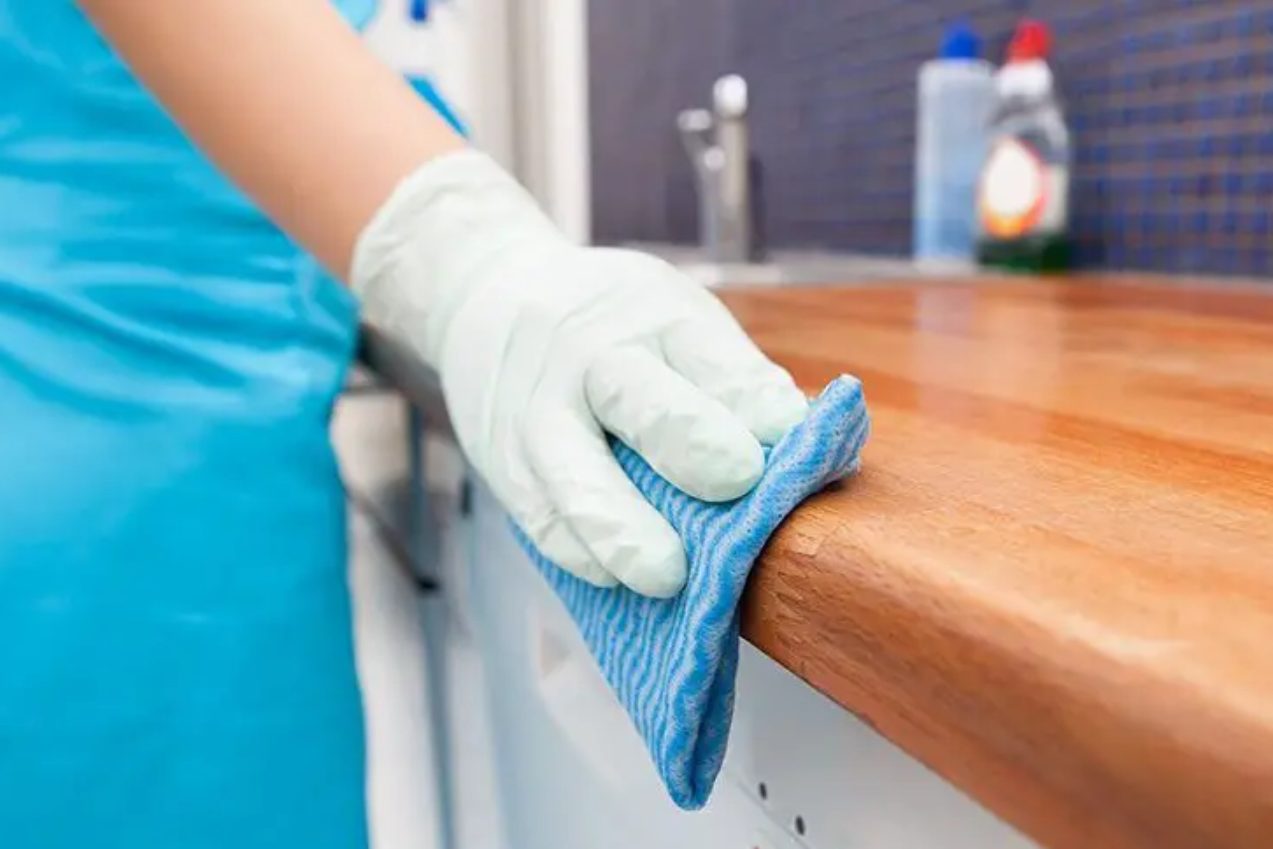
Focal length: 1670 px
From the lens, the white rubber glove is about 0.72 m away.
In this image, the depth of the bottle label is roughly 1.37 m.
The chrome faucet located at (723, 171) is farther from the camera than the folded cleaning cloth located at (705, 614) by 1.02 m.
From the viewpoint of this photo, the cleaning product bottle located at (1026, 164) is 1.35 m away.
Relative to the camera, the point at (612, 130) sits at a depth of 2.14 m.
In camera coordinates, the point at (658, 16) has a depth of 2.00 m.
Looking through the camera, the point at (64, 507) is about 0.90 m away.
